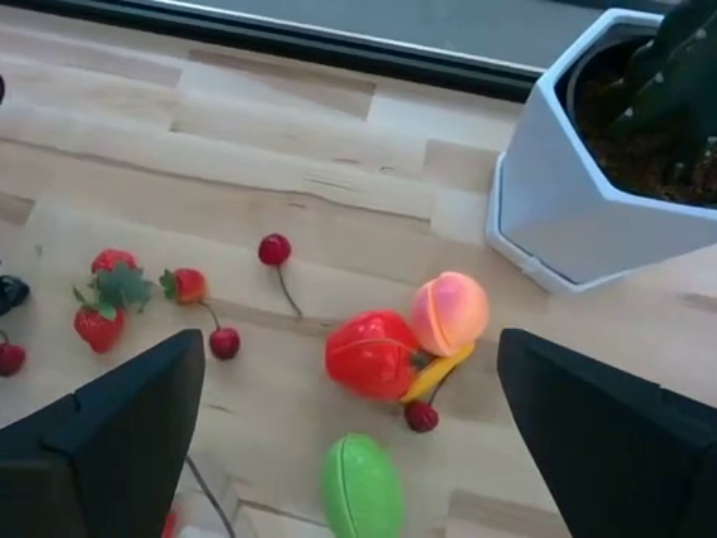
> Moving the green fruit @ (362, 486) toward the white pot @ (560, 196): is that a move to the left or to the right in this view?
Right.
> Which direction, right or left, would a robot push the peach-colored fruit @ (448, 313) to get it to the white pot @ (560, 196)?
Right.
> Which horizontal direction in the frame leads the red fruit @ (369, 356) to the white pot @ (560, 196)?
Right.
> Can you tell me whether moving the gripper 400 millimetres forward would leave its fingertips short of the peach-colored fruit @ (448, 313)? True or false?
False.
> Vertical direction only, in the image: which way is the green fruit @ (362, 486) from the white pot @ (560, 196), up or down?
Down.
